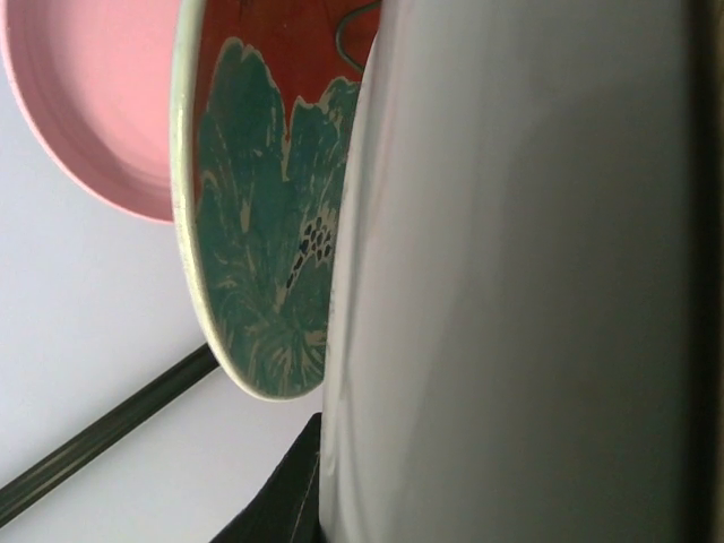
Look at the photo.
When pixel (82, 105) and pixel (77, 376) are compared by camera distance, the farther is pixel (77, 376).
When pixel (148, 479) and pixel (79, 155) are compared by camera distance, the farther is pixel (148, 479).
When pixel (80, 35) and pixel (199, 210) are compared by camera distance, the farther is pixel (80, 35).
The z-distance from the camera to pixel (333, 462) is 6.7 centimeters.
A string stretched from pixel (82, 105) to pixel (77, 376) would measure 43.8 centimeters.
